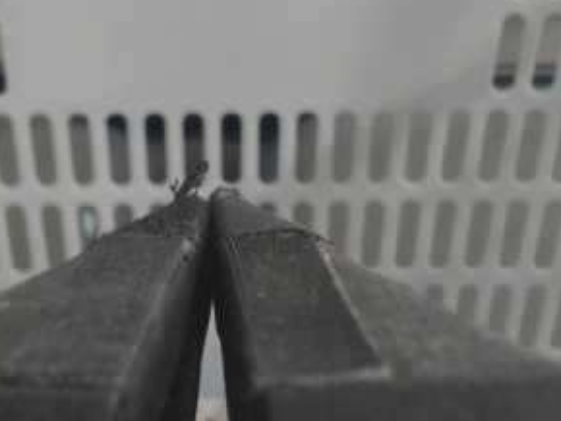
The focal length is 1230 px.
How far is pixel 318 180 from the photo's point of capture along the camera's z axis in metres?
0.534

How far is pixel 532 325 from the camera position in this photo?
0.578 meters

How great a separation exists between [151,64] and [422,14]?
4.42 inches

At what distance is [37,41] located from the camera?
1.622 feet

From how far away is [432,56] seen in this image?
0.508 meters

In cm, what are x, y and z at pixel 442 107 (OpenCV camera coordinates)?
(6.8, -4.4, 51.9)

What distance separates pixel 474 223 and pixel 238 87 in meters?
0.128

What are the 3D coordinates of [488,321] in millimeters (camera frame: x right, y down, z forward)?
(96, 51, 577)

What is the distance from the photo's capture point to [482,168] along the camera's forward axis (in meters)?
0.546

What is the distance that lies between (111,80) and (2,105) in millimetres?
47

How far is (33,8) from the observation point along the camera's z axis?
48.8cm

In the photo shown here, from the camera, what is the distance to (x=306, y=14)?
49.6 centimetres

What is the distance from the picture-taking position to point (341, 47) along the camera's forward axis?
0.504 m

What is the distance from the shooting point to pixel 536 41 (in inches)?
20.00

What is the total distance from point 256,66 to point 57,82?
0.083 meters

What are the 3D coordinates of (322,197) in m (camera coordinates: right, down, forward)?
(0.018, -0.006, 0.538)
